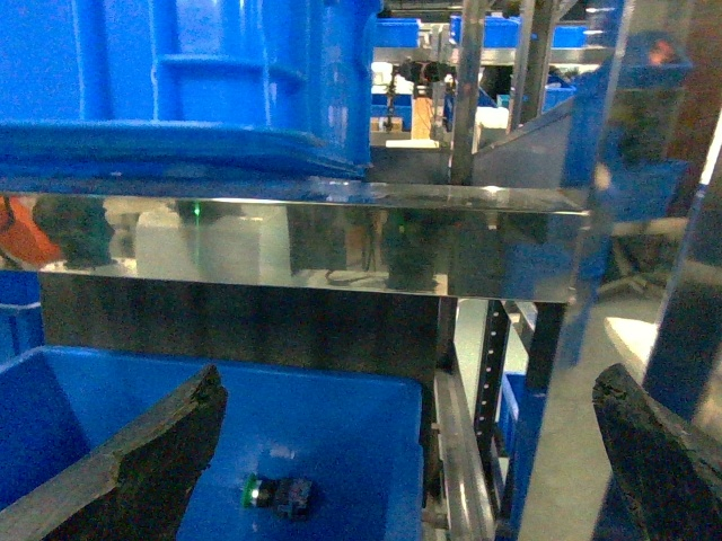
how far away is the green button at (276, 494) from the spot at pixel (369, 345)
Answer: 20.0 cm
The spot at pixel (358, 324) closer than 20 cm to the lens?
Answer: no
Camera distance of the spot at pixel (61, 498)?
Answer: 6.4 cm
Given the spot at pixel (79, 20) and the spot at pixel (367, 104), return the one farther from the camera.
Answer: the spot at pixel (367, 104)
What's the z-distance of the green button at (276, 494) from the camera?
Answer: 51.0 cm
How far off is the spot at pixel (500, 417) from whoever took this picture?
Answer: 104.0 cm
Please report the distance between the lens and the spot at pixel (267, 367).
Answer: 50.9 cm
